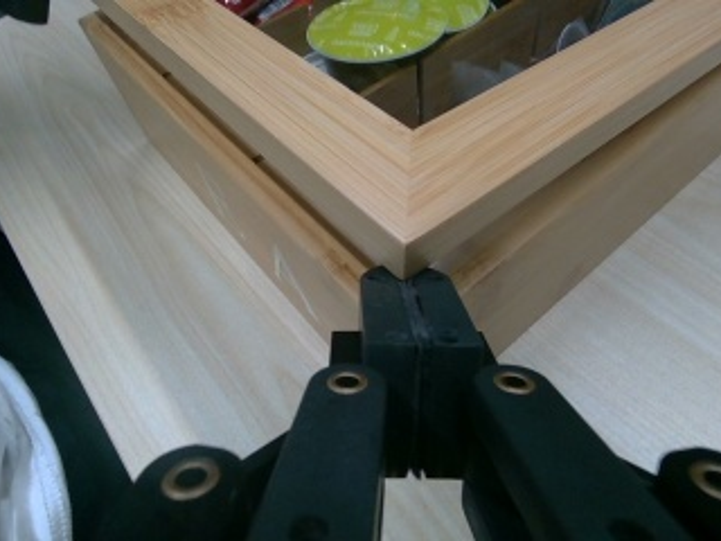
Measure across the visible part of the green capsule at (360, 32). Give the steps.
Physical span ≈ 5.2 cm
Endpoints: (307, 32), (444, 32)
Span in the image = 444 − 307 = 137 px
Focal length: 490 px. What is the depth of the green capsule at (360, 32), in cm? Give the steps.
Distance from the camera = focal length × physical span ÷ span in the image = 490 × 5.2 ÷ 137 = 18.6 cm
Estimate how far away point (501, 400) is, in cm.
6.5
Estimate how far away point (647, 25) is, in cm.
13.3
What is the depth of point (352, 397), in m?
0.07
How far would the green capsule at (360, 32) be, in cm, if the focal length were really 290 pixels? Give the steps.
Distance from the camera = focal length × physical span ÷ span in the image = 290 × 5.2 ÷ 137 = 11.0 cm
